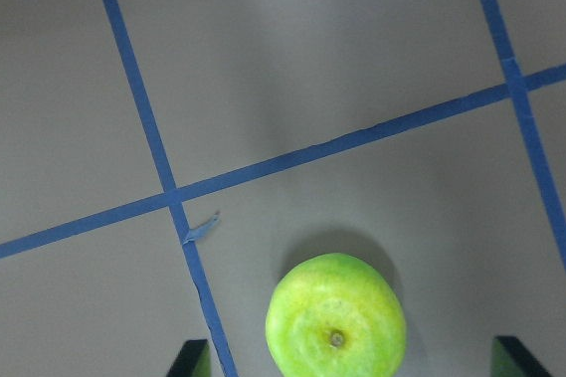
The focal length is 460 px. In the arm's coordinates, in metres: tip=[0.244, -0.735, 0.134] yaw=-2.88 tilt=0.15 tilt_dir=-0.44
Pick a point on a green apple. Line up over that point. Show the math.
Green apple: pixel (334, 322)
Going straight down, the gripper lands at: (355, 285)
Error right in the image ~ -0.011 m
Error up in the image ~ -0.018 m
Image right, in the arm's axes = (cos(yaw), sin(yaw)) = (cos(-2.88), sin(-2.88)) = (-0.966, -0.259)
Image up, in the arm's axes = (-sin(yaw), cos(yaw)) = (0.259, -0.966)
Move = error right * image right + error up * image up = -0.011 * (-0.966, -0.259) + (-0.018) * (0.259, -0.966) = (0.006, 0.020) m
Goal = tip + move = (0.244, -0.735) + (0.006, 0.020) = (0.250, -0.715) m
Length of the move = sqrt(0.006**2 + 0.020**2) = 0.021 m
Already lined up (within 0.02 m)? 0.021 >= 0.02, so no
